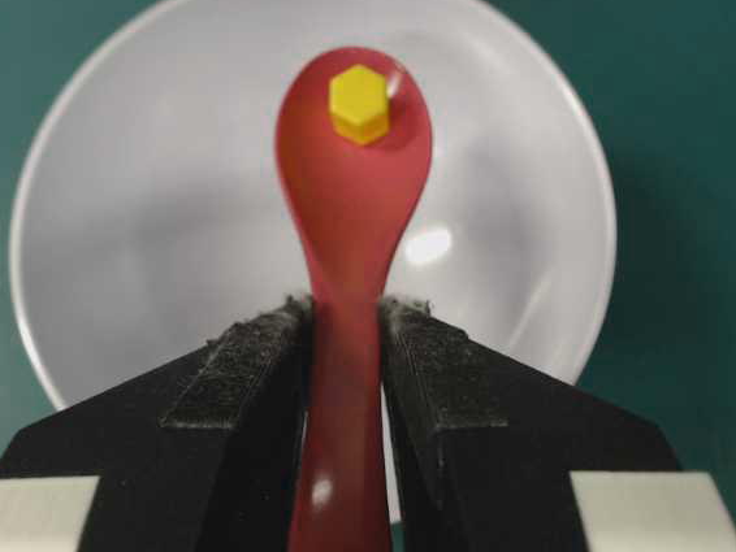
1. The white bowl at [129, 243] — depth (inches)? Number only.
10
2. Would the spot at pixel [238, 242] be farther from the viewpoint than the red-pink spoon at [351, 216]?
yep
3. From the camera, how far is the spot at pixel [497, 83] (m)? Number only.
0.24
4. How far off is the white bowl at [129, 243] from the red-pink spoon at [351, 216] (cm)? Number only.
11
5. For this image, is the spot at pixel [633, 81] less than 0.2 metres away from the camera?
nope
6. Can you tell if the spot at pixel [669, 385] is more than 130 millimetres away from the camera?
yep
